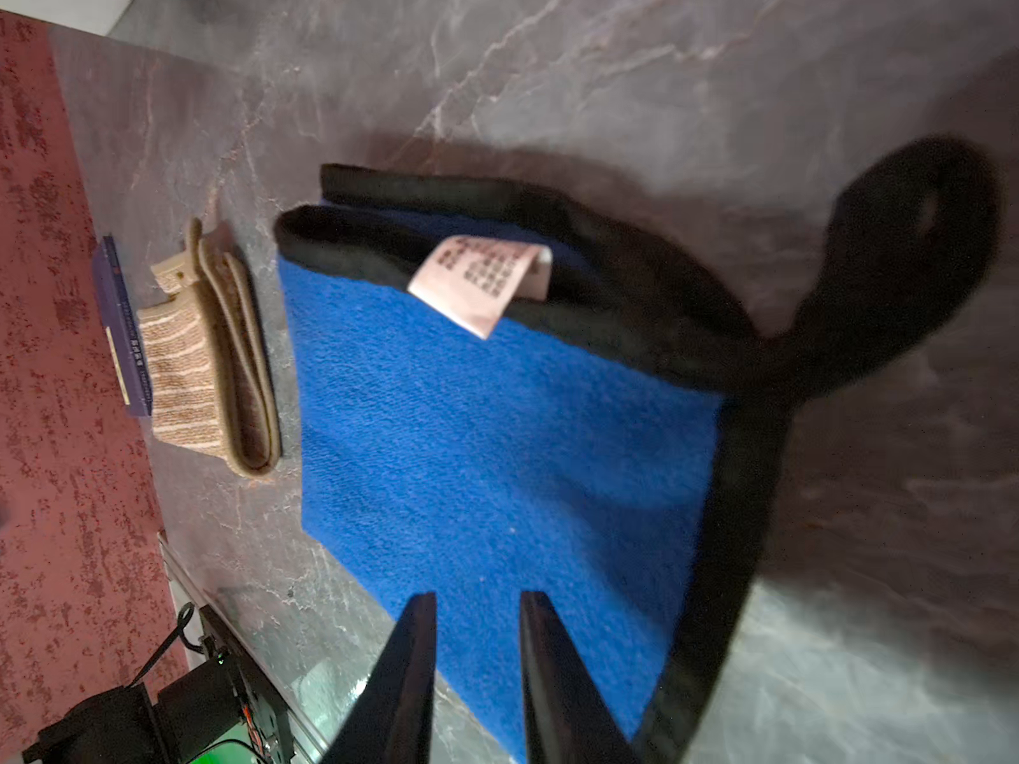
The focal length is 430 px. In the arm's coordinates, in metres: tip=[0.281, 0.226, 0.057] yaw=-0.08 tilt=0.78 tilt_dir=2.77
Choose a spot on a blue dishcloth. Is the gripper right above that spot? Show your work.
Blue dishcloth: at (510, 465)
Spot straight below the gripper: (558, 547)
Gap right in the picture ~ -0.016 m
Gap up in the picture ~ 0.019 m
Picture right, in the arm's axes = (cos(yaw), sin(yaw)) = (cos(-0.08), sin(-0.08)) = (0.997, -0.080)
Picture up, in the arm's axes = (-sin(yaw), cos(yaw)) = (0.080, 0.997)
Move = gap right * picture right + gap up * picture up = -0.016 * (0.997, -0.080) + 0.019 * (0.080, 0.997) = (-0.014, 0.020) m
Target = tip + move = (0.281, 0.226) + (-0.014, 0.020) = (0.267, 0.246) m
Length of the move = sqrt((-0.014)**2 + 0.020**2) = 0.024 m
Lined up (within 0.02 m)? 0.024 >= 0.02, so no
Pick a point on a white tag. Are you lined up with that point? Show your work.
White tag: at (468, 279)
Spot straight below the gripper: (558, 547)
Gap right in the picture ~ -0.016 m
Gap up in the picture ~ 0.068 m
Picture right, in the arm's axes = (cos(yaw), sin(yaw)) = (cos(-0.08), sin(-0.08)) = (0.997, -0.080)
Picture up, in the arm's axes = (-sin(yaw), cos(yaw)) = (0.080, 0.997)
Move = gap right * picture right + gap up * picture up = -0.016 * (0.997, -0.080) + 0.068 * (0.080, 0.997) = (-0.011, 0.069) m
Target = tip + move = (0.281, 0.226) + (-0.011, 0.069) = (0.270, 0.295) m
Length of the move = sqrt((-0.011)**2 + 0.069**2) = 0.070 m
Lined up (within 0.02 m)? 0.070 >= 0.02, so no
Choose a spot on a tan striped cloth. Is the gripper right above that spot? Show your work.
Tan striped cloth: at (209, 288)
Spot straight below the gripper: (558, 547)
Gap right in the picture ~ -0.236 m
Gap up in the picture ~ 0.053 m
Picture right, in the arm's axes = (cos(yaw), sin(yaw)) = (cos(-0.08), sin(-0.08)) = (0.997, -0.080)
Picture up, in the arm's axes = (-sin(yaw), cos(yaw)) = (0.080, 0.997)
Move = gap right * picture right + gap up * picture up = -0.236 * (0.997, -0.080) + 0.053 * (0.080, 0.997) = (-0.231, 0.072) m
Target = tip + move = (0.281, 0.226) + (-0.231, 0.072) = (0.050, 0.298) m
Length of the move = sqrt((-0.231)**2 + 0.072**2) = 0.242 m
Lined up (within 0.02 m)? 0.242 >= 0.02, so no
